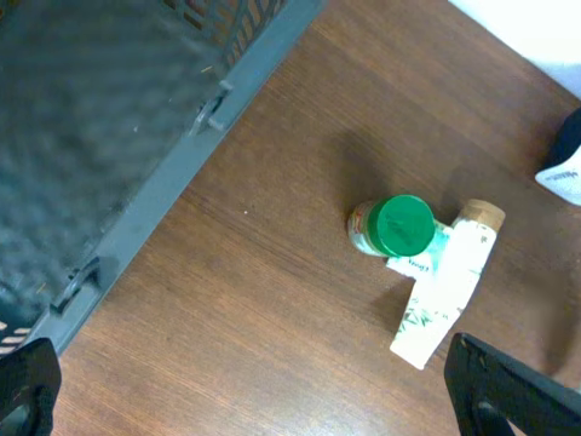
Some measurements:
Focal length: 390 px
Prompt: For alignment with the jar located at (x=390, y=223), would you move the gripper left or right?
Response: Right.

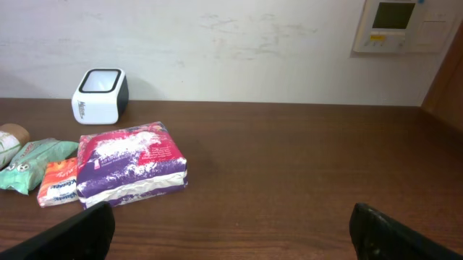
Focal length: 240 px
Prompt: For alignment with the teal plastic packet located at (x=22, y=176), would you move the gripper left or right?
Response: Left.

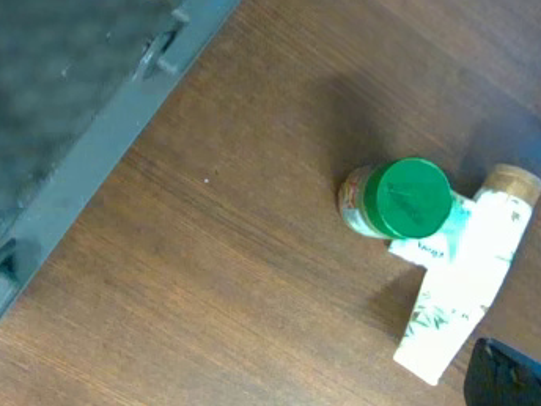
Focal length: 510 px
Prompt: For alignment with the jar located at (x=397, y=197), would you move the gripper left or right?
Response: Right.

